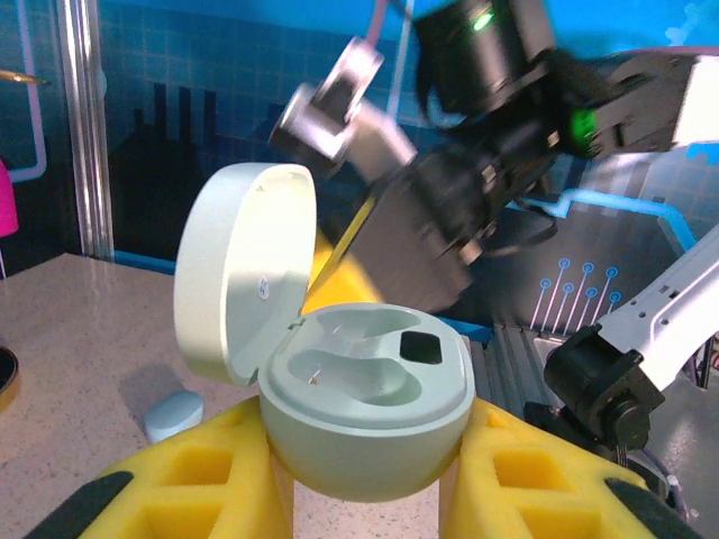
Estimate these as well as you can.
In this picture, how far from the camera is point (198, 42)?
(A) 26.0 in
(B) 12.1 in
A
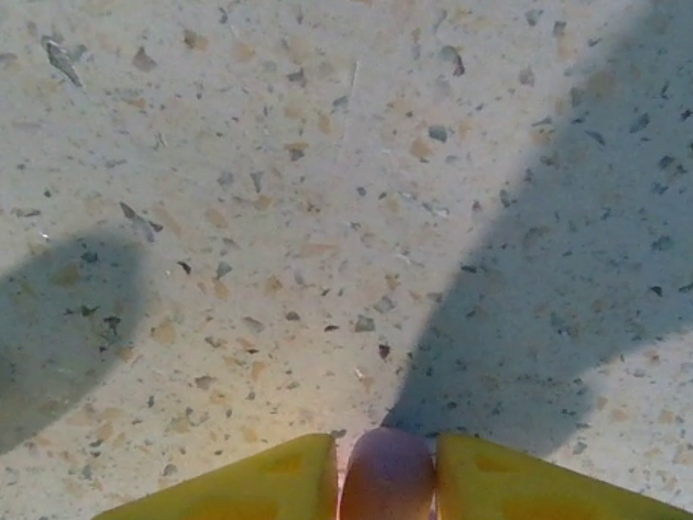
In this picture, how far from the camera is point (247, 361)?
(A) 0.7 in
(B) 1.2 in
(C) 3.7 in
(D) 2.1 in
C
